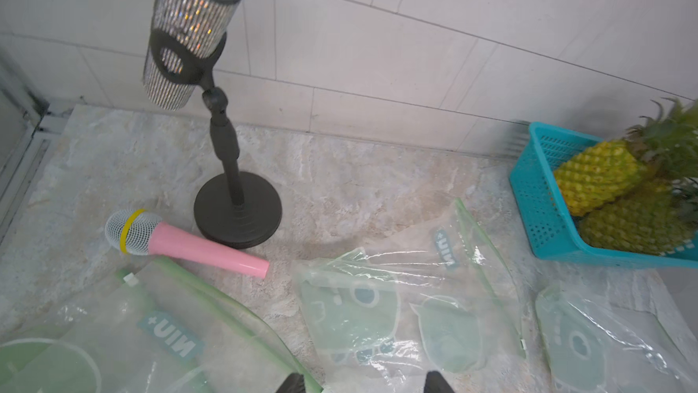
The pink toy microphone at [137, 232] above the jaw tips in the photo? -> yes
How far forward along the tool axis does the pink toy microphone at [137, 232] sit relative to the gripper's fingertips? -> 19.4 cm
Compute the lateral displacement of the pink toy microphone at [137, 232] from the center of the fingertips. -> left 25.1 cm
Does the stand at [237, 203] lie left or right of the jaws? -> left
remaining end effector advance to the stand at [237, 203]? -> 26.7 cm
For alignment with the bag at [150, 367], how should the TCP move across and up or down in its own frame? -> left 22.4 cm / down 15.3 cm
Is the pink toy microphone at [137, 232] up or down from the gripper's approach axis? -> down
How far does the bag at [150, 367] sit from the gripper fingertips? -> 29.7 cm
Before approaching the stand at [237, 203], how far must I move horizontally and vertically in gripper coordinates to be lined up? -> left 17.3 cm / down 4.1 cm
